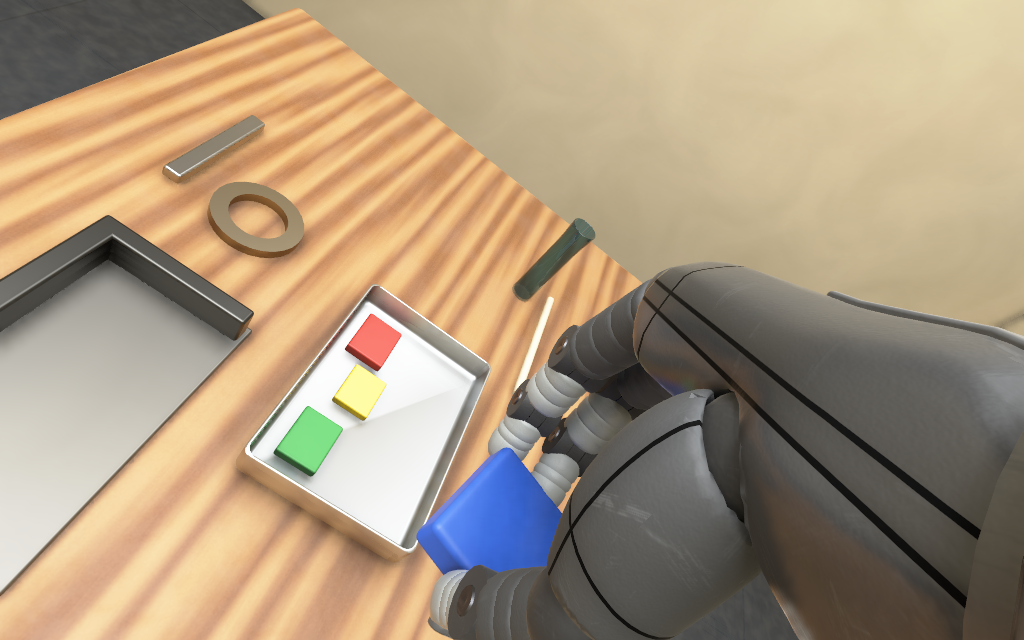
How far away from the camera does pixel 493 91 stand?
2.119 metres

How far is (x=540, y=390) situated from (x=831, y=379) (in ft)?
0.315

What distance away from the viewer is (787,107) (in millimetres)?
1900

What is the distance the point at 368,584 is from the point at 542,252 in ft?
1.705

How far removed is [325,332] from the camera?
553 mm

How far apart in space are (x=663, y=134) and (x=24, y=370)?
1.992 m

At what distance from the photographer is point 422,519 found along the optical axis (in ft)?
1.565

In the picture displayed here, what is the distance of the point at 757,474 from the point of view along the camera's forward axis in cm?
6.4

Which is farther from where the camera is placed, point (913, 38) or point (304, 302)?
point (913, 38)

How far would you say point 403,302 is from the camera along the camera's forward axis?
1.937 feet

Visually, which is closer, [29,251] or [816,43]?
[29,251]

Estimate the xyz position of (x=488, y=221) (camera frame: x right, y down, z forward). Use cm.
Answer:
(-3.2, -13.6, 80.9)

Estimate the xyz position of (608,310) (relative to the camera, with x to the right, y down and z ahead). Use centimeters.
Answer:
(2.2, -0.2, 13.5)

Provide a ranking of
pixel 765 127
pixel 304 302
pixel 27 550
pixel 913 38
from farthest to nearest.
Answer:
1. pixel 765 127
2. pixel 913 38
3. pixel 304 302
4. pixel 27 550

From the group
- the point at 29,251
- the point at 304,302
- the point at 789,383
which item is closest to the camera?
the point at 789,383

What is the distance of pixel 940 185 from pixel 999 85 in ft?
1.054

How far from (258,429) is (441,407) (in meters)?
0.187

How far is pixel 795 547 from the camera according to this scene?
59 millimetres

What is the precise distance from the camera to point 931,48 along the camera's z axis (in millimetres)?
1706

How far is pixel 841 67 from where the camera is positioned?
179.3 cm

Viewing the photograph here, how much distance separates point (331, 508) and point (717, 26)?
189.4 centimetres

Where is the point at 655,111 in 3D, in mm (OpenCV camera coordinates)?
(493, -717, 2015)

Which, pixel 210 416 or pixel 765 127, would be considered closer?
pixel 210 416
